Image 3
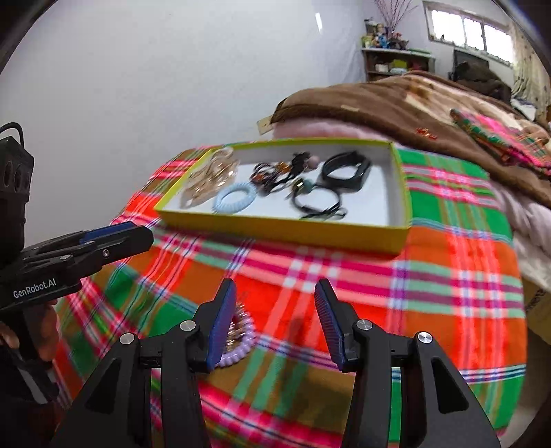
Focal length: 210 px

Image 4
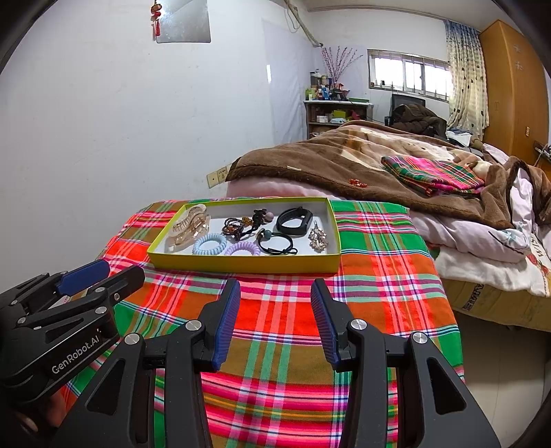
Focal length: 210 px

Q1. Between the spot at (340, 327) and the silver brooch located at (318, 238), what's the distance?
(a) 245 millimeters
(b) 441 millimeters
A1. (a)

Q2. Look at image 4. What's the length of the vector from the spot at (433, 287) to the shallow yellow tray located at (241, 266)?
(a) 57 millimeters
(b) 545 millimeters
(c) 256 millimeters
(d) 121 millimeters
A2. (c)

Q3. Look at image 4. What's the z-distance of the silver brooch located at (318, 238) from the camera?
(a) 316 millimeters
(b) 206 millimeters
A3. (a)

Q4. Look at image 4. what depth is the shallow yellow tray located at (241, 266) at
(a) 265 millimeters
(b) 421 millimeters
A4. (a)

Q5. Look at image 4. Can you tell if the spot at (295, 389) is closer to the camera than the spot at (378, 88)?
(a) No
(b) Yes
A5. (b)

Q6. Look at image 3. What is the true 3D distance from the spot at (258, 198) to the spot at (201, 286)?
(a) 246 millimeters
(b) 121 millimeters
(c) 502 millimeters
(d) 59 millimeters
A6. (b)

